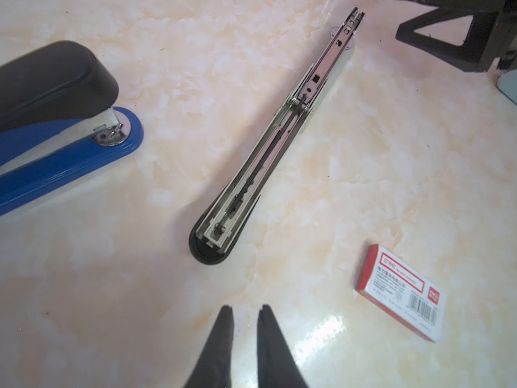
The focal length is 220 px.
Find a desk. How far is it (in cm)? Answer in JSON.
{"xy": [413, 175], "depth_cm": 22.5}
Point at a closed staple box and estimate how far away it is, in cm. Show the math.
Position in the image: (400, 292)
Opposite edges: (389, 314), (418, 273)
Span in pixels = sqrt((418 - 389)^2 + (314 - 273)^2) = 50 px
Real span ≈ 4.2 cm
Distance = focal length * real span / span in pixels = 220 * 4.2 / 50 = 18.5 cm
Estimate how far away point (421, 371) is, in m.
0.168
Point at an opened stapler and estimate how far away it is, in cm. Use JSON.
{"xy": [278, 144], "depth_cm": 19.6}
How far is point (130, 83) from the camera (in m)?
0.182
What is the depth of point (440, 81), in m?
0.283
